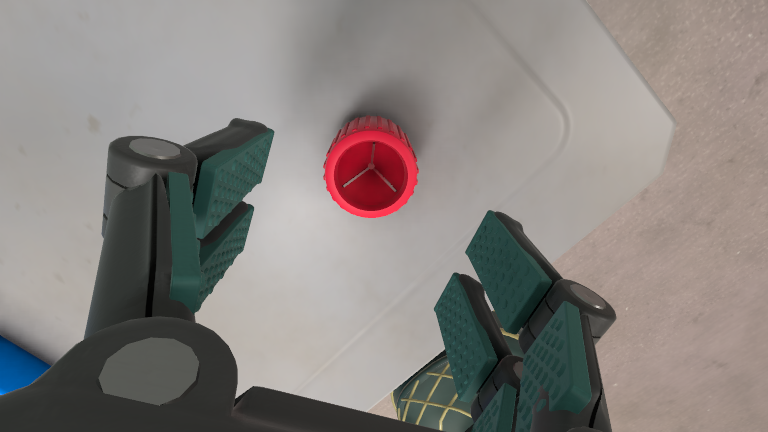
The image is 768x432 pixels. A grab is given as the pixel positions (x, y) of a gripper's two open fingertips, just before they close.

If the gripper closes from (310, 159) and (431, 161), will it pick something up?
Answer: Yes

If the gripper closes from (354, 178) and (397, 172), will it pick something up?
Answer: No

